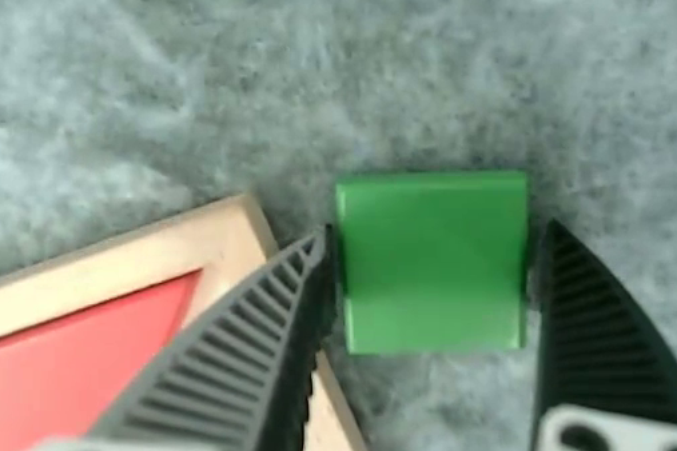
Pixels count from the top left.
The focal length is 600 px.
Horizontal direction for moving the red triangle to the green square? (left/right) Right.
Does the green square come in narrower than 3 in? Yes.
Please state whether the green square is down or up from the red triangle in the image frame. Up.
